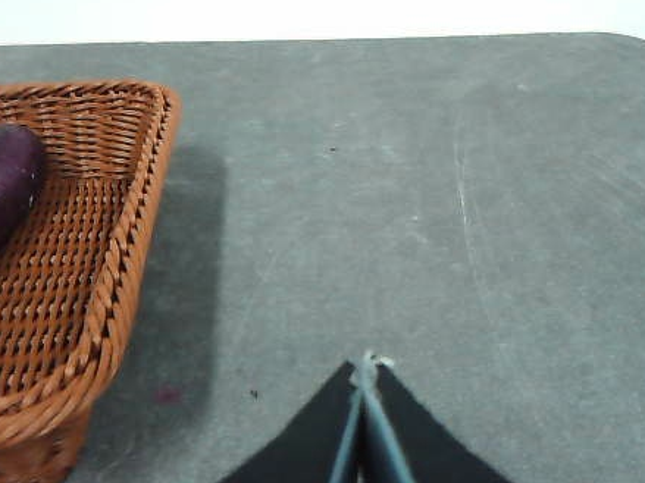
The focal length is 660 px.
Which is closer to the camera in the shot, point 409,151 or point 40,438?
point 40,438

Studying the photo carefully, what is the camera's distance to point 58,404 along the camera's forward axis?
203 millimetres

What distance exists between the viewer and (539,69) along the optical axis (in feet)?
2.11

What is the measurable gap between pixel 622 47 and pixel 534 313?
20.01 inches

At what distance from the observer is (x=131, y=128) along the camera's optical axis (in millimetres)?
423

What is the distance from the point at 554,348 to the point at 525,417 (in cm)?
4.8

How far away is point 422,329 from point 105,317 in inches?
5.97

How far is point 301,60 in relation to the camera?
26.27 inches

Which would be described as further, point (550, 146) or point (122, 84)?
point (550, 146)

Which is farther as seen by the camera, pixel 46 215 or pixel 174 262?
pixel 46 215

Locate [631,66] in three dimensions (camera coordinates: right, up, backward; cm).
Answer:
(31.3, 17.8, -65.7)

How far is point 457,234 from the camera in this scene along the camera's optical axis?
393 millimetres

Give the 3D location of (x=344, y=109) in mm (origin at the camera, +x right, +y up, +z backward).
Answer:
(19, 111, -556)

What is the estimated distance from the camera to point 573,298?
0.34 metres

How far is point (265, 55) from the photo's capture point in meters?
0.68

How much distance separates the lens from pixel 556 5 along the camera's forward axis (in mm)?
711

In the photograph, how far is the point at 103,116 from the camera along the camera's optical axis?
420 mm

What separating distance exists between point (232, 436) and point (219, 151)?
0.26m

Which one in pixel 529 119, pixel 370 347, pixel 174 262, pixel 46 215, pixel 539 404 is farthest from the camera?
pixel 529 119

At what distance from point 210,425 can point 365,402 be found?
7.04 inches

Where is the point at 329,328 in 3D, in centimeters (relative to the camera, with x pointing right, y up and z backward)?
(0.4, -4.2, -32.3)

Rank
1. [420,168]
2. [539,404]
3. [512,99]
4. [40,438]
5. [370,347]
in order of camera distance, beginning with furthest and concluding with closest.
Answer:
1. [512,99]
2. [420,168]
3. [370,347]
4. [539,404]
5. [40,438]

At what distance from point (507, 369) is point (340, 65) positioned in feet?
1.42
